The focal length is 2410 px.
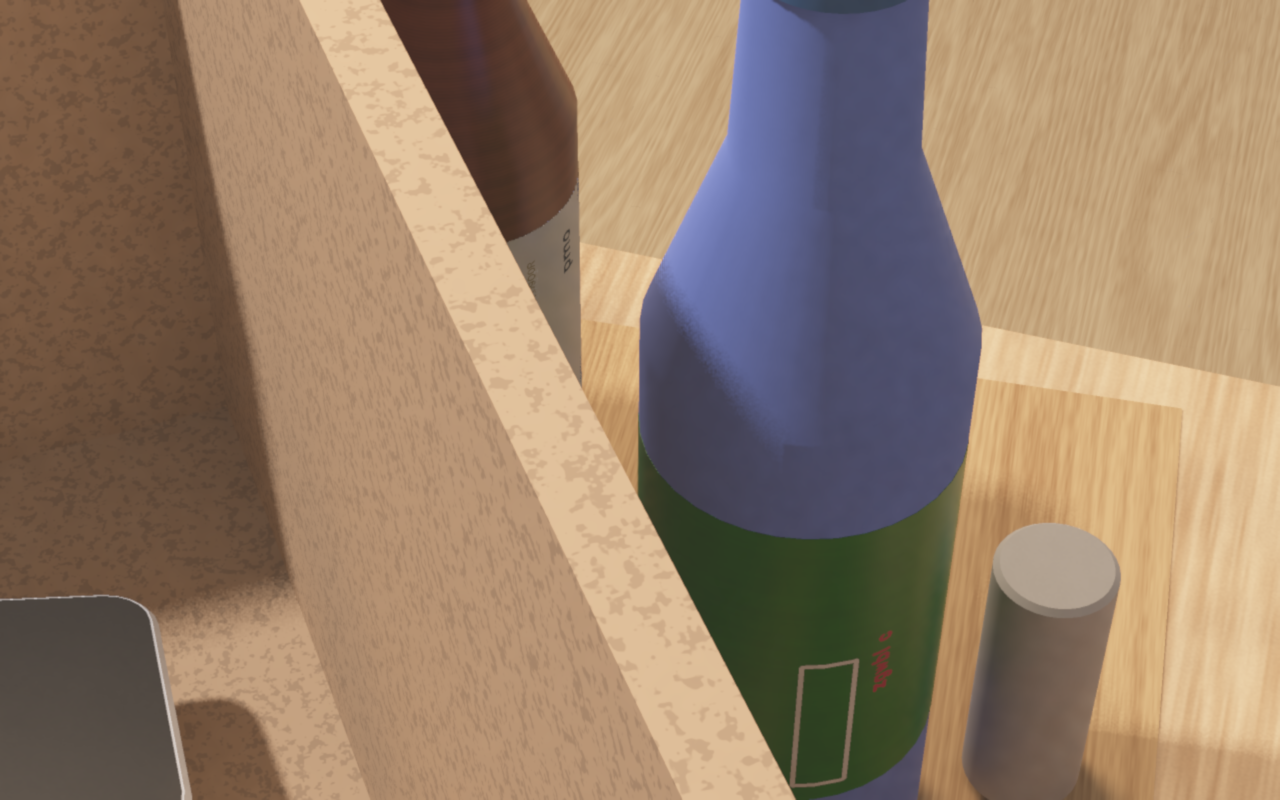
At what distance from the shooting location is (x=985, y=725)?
0.504m

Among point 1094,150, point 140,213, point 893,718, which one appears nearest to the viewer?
point 893,718

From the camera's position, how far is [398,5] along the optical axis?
1.541 ft

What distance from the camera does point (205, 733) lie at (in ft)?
1.727

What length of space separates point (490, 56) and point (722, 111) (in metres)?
1.337

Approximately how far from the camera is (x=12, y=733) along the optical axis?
1.540 feet

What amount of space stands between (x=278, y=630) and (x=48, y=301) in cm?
9.4

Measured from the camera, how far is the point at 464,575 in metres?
0.338

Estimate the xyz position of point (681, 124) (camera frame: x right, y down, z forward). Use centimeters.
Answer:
(3.1, -20.4, 178.9)

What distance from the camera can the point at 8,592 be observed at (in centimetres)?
55.5

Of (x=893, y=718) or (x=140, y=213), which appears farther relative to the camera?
(x=140, y=213)

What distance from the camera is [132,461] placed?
0.586 meters

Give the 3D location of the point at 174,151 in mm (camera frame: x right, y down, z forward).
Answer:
(-105, -56, 542)

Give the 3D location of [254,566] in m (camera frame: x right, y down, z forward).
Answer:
(-0.090, 0.039, 0.561)

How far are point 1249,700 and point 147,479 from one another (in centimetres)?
26.3

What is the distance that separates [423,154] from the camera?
1.064 feet

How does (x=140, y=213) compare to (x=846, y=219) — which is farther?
(x=140, y=213)

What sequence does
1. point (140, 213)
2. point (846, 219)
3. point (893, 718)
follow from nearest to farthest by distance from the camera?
point (846, 219) → point (893, 718) → point (140, 213)

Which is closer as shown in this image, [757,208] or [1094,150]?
[757,208]

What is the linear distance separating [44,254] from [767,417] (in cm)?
21.9

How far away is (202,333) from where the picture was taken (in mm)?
581

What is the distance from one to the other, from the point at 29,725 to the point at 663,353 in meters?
0.155
